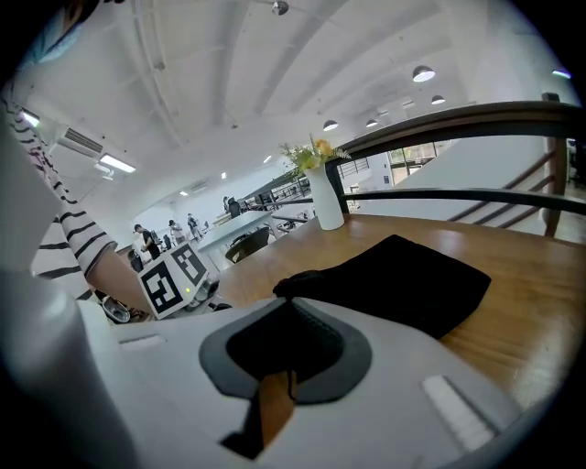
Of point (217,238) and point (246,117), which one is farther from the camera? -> Point (246,117).
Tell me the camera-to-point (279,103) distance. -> About 3.38 m.
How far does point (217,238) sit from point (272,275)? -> About 1.14 m.
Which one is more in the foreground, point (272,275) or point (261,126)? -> Point (272,275).
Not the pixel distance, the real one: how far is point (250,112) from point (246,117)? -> About 0.21 m.
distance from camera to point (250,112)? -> About 3.40 m.
